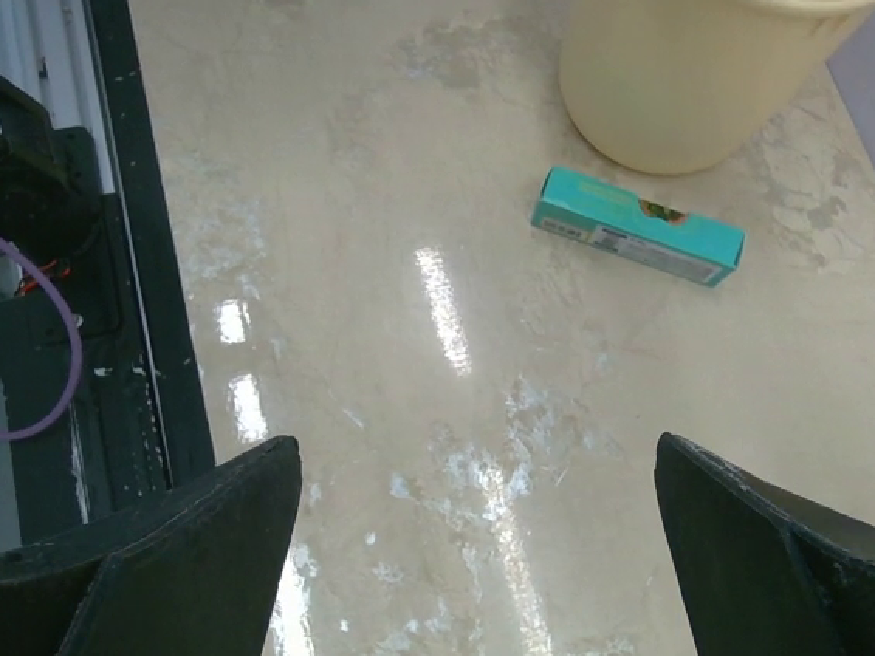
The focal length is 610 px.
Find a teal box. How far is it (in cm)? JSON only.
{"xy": [696, 248], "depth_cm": 54.2}
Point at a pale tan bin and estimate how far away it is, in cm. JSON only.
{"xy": [672, 78], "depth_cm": 46.4}
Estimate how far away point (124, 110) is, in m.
0.57
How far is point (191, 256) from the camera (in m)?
0.54
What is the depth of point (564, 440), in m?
0.54
